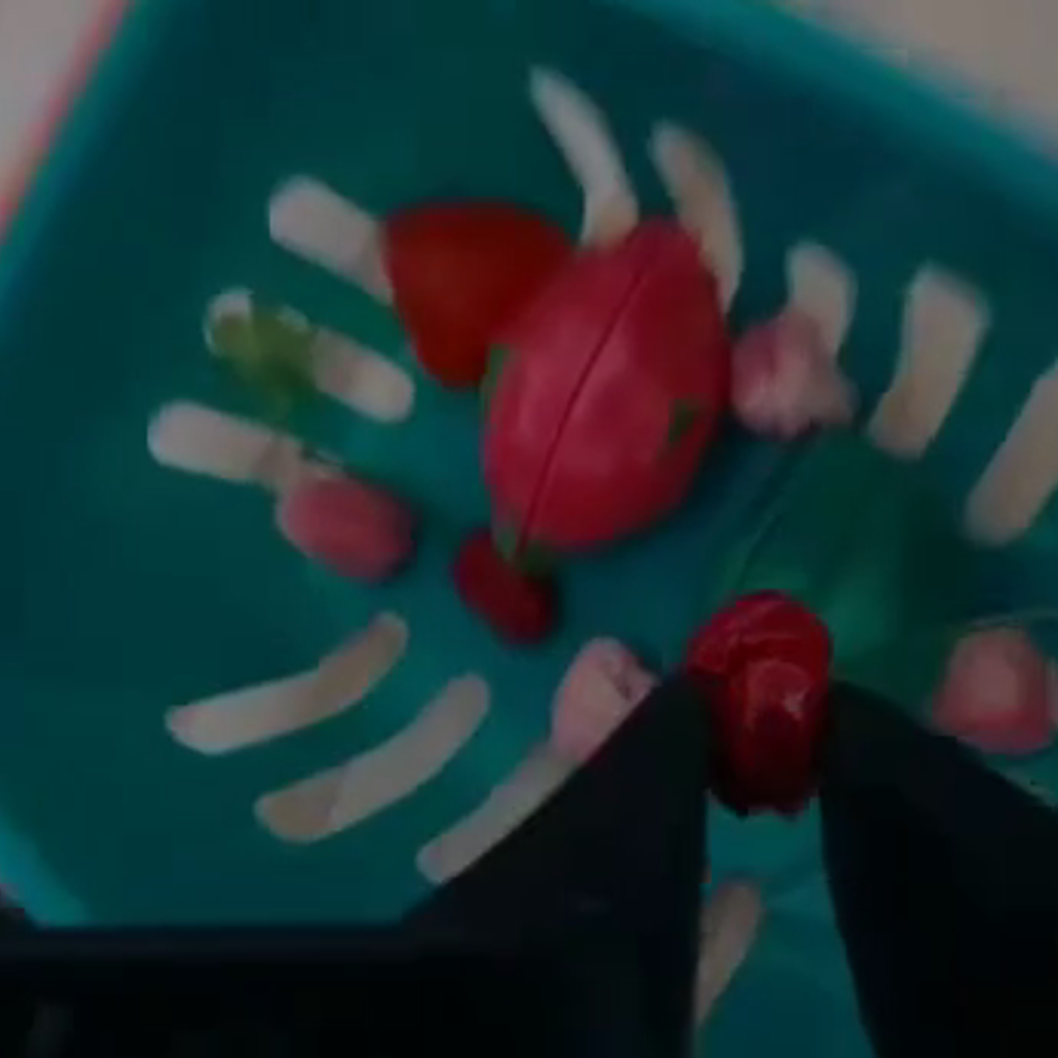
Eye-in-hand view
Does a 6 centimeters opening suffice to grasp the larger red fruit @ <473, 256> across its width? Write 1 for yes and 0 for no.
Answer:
1
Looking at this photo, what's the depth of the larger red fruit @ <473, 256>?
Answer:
The camera is 21.1 centimeters from the larger red fruit @ <473, 256>.
